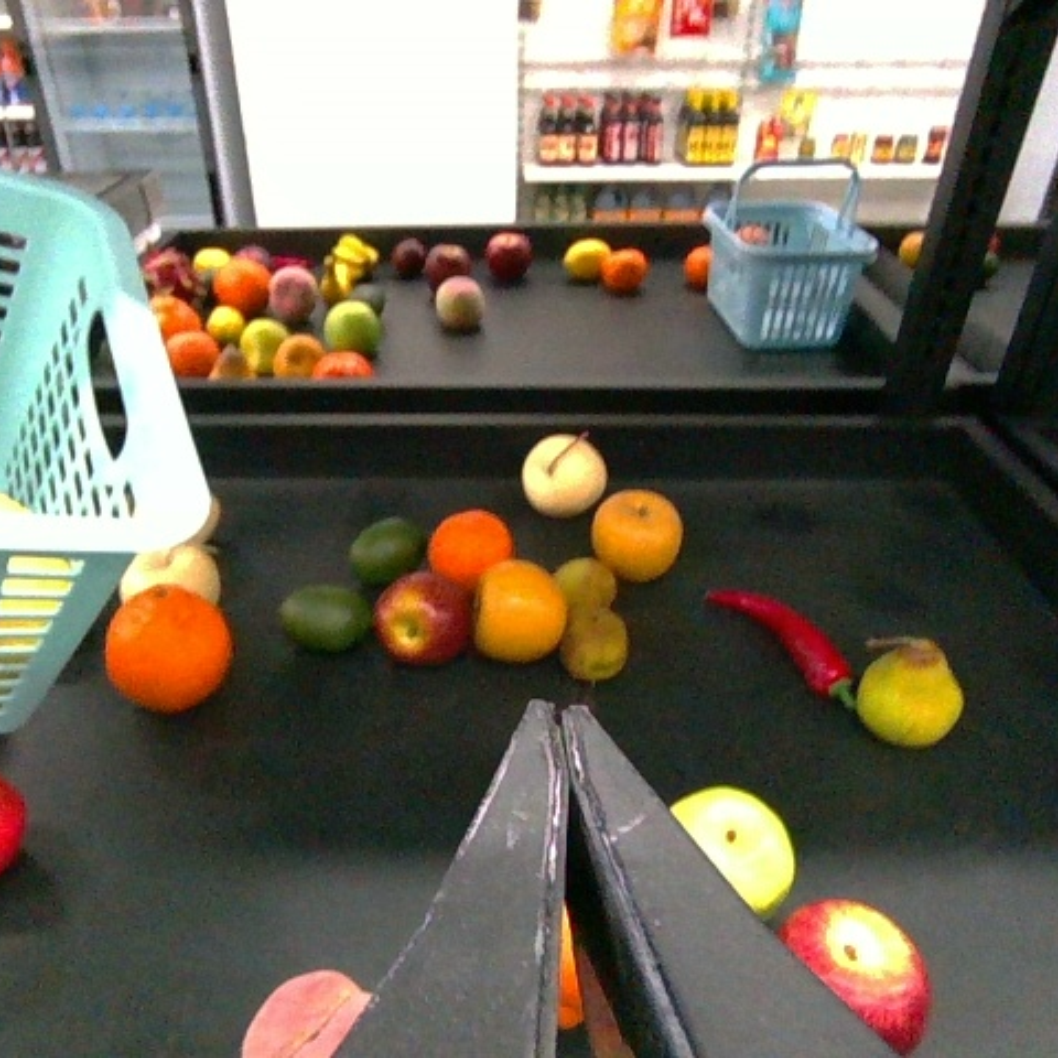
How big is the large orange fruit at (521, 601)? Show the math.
Physical span ≈ 8.5 cm
Endpoints: (521, 560), (521, 662)
Apparent span = 662 - 560 = 102 px
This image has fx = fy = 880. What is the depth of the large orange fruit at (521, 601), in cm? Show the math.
Depth = focal length · physical span / apparent span = 880 · 8.5 / 102 = 73.3 cm
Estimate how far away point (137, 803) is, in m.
0.623
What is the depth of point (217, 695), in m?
0.711
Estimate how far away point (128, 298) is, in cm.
43.7
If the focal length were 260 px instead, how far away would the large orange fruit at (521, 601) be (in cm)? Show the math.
Depth = focal length · physical span / apparent span = 260 · 8.5 / 102 = 21.7 cm
